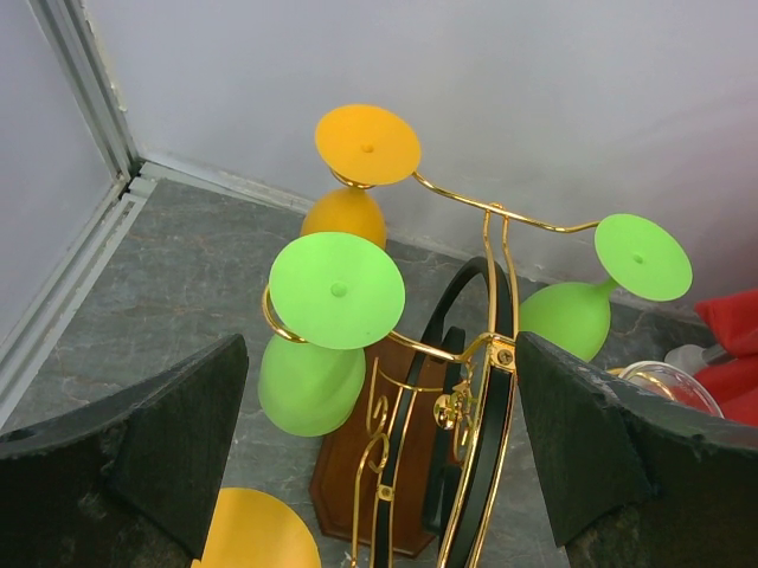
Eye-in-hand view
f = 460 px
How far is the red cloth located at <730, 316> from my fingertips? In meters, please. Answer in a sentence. Distance is 0.438 m.
